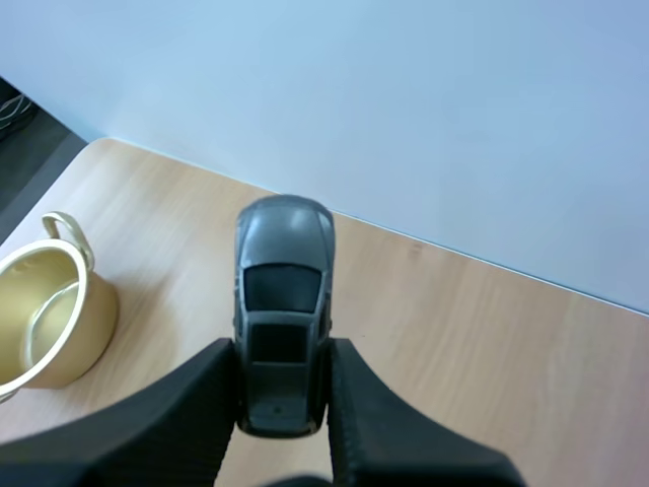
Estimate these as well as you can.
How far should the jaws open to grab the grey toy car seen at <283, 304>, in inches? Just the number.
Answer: 0.9
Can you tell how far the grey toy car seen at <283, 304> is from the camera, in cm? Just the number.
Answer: 9.8
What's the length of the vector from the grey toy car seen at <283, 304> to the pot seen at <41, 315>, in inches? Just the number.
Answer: 19.1
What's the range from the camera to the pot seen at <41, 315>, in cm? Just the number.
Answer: 45.5
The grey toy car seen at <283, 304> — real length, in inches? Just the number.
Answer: 2.6
